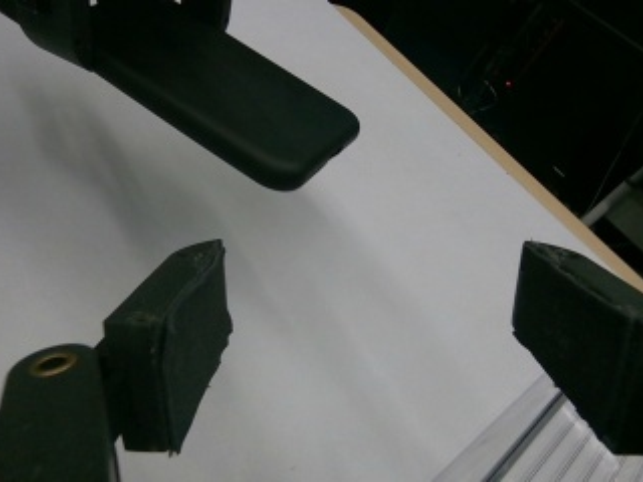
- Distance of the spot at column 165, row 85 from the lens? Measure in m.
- approximately 0.154 m
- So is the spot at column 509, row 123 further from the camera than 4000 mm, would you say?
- nope
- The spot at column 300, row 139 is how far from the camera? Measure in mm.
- approximately 165 mm
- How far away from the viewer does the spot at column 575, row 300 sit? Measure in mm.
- approximately 79 mm
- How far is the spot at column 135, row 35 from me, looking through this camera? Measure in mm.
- approximately 172 mm
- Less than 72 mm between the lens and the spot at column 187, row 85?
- nope
